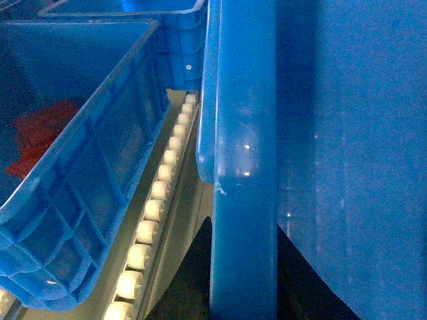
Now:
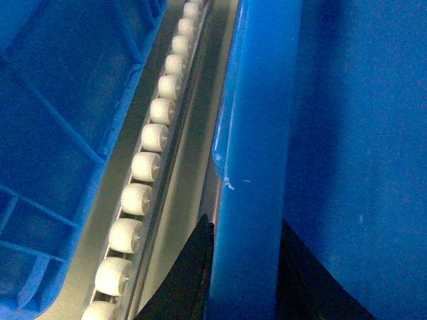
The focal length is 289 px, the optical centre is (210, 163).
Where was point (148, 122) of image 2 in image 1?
[156, 180]
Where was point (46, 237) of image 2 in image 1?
[90, 246]
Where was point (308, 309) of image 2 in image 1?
on the gripper
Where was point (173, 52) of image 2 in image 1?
[174, 135]
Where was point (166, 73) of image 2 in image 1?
[169, 148]
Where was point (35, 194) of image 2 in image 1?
[90, 213]
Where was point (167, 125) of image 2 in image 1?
[169, 182]
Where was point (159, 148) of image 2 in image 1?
[164, 197]
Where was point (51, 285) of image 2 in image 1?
[87, 284]
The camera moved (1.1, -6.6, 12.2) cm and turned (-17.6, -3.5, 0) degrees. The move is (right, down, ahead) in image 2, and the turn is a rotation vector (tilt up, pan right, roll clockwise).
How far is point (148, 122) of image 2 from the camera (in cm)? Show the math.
Match in image 1: (156, 180)
Lens distortion: small
Corrected for the turn = (156, 180) rotated by (17.6, 3.5, 0) degrees = (173, 90)
Shift in y = 90 − 122 = -32 px
Pixels from centre = 90 − 163 = -73 px
Depth = (focal length × move down − pixels from centre × move ahead) / shift = (289 × (-6.6) − (-73) × 12.2) / (-32) = (-1907.4 − (-890.6)) / (-32) = -1016.8 / (-32) = 31.8 cm
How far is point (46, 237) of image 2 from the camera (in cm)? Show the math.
Match in image 1: (90, 246)
Lens distortion: small
Corrected for the turn = (90, 246) rotated by (17.6, 3.5, 0) degrees = (114, 154)
Shift in y = 154 − 237 = -83 px
Pixels from centre = 154 − 163 = -9 px
Depth = (focal length × move down − pixels from centre × move ahead) / shift = (289 × (-6.6) − (-9) × 12.2) / (-83) = (-1907.4 − (-109.8)) / (-83) = -1797.6 / (-83) = 21.7 cm
